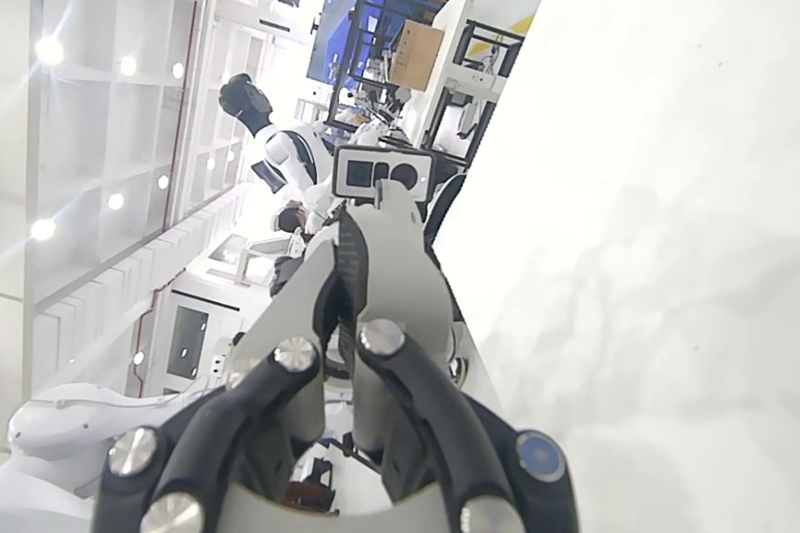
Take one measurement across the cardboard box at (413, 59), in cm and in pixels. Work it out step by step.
Actual span ≈ 22.8 cm
Opposite edges: (405, 86), (425, 25)
Apparent span = √((425 - 405)² + (86 - 25)²) = 64 px
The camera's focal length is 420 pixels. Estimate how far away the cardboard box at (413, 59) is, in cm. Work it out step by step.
Depth = focal length × actual span / apparent span = 420 × 22.8 / 64 = 149.6 cm
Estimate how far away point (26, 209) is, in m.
3.148
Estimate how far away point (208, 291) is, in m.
5.546
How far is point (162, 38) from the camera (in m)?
4.621
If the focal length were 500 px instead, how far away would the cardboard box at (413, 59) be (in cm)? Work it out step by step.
Depth = focal length × actual span / apparent span = 500 × 22.8 / 64 = 178.1 cm
